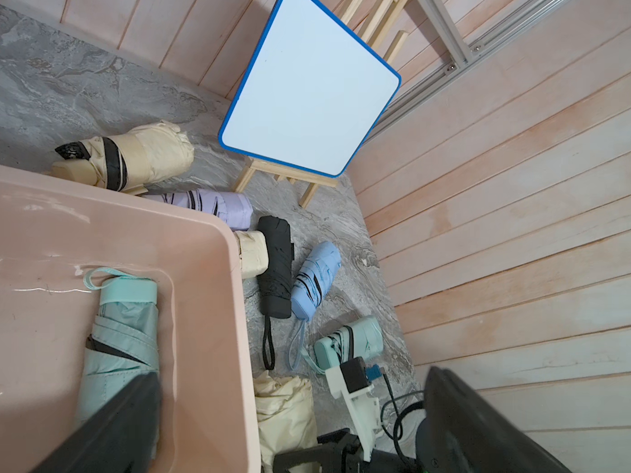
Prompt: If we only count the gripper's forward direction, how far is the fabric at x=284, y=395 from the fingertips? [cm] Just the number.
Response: 16.0

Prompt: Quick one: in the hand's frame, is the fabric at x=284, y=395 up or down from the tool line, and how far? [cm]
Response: down 24.7

